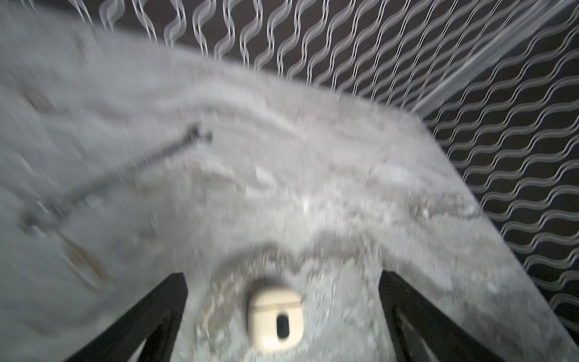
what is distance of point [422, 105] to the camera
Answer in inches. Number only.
28.8

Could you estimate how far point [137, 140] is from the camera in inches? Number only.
8.8

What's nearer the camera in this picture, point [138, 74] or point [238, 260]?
point [238, 260]

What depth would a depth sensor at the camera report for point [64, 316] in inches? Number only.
5.6

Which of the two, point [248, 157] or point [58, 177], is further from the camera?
point [248, 157]

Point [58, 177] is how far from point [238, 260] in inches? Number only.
6.9

